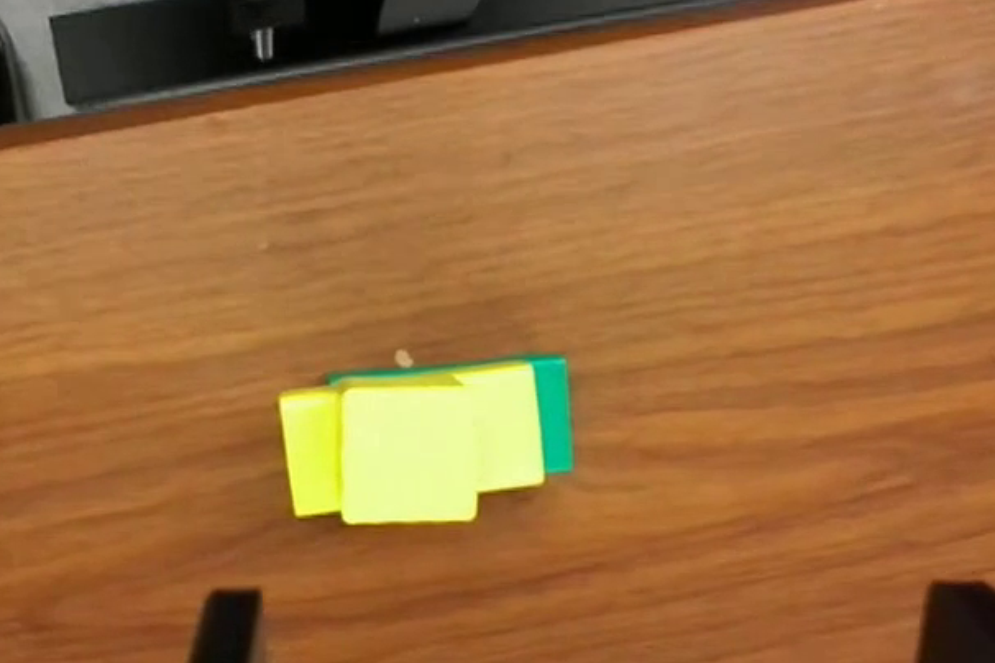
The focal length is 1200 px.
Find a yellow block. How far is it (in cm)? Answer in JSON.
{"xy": [412, 453], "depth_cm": 28.5}
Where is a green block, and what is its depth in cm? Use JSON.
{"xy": [550, 371], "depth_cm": 30.5}
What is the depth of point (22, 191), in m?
0.321
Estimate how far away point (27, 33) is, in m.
1.012
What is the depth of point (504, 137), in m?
0.326
